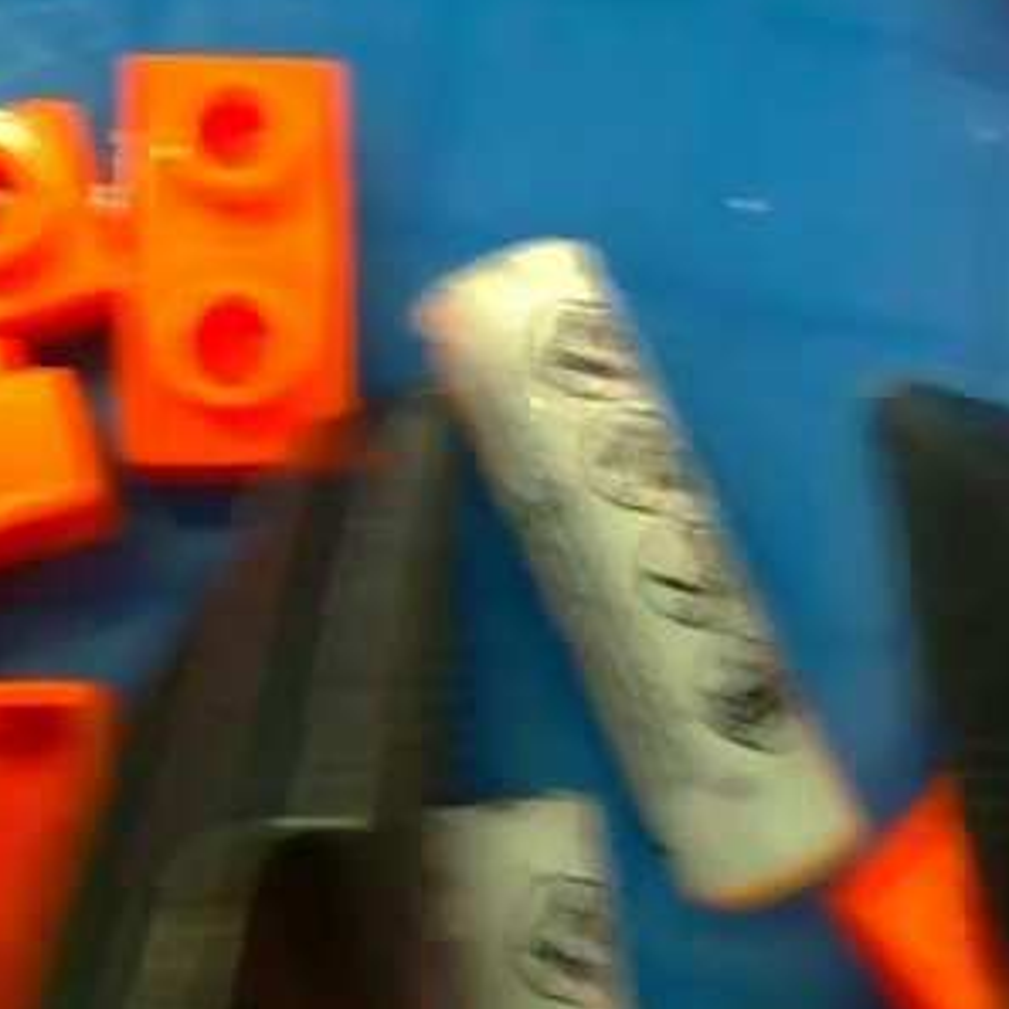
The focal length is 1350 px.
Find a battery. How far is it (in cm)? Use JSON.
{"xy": [742, 793], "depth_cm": 10.0}
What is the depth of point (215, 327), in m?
0.103
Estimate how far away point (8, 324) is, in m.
0.101
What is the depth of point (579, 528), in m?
0.103
